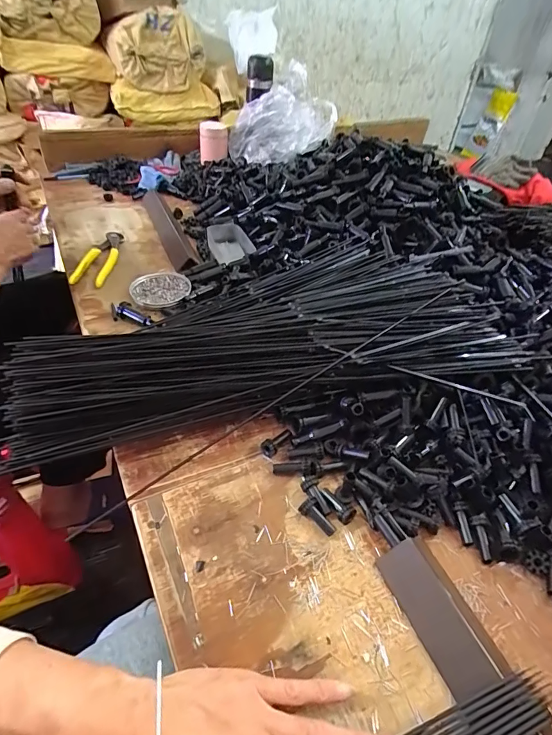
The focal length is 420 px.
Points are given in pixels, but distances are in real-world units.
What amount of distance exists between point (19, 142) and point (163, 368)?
190.4cm

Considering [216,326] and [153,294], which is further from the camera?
[153,294]

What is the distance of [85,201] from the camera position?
2.853ft

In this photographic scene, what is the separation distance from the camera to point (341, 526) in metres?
0.392

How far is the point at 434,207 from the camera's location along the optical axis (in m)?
0.710

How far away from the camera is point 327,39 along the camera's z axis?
232.7 cm

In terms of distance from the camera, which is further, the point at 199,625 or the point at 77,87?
the point at 77,87

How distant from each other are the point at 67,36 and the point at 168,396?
2.009m

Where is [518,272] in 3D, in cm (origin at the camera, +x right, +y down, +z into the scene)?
(40.1, -15.7, 68.8)

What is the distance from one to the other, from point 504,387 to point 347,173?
1.603 ft

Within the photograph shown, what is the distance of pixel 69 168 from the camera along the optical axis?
37.40 inches

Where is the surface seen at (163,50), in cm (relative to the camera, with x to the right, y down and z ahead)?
(-46.4, -131.5, 172.7)

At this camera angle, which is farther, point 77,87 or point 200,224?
point 77,87

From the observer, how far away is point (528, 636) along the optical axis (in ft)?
1.101

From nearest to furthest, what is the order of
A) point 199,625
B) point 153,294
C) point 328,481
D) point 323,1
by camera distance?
1. point 199,625
2. point 328,481
3. point 153,294
4. point 323,1

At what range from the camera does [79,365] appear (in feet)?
1.374

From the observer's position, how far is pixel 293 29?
2.311 meters

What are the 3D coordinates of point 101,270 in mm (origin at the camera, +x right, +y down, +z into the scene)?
(-273, -151, 654)

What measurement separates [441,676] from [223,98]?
2230mm

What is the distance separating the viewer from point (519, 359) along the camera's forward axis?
47.7 centimetres

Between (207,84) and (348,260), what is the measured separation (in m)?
1.708

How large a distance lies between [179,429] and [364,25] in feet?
8.973

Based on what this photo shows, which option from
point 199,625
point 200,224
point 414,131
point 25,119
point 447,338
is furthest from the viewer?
point 25,119
